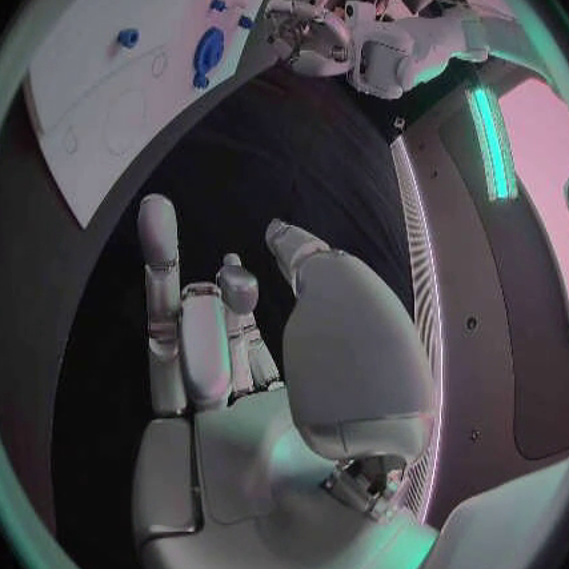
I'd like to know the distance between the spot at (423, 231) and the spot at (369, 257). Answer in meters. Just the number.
1.118

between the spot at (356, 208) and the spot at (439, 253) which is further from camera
spot at (439, 253)

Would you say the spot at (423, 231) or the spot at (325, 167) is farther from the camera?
spot at (423, 231)

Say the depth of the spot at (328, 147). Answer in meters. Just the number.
1.239

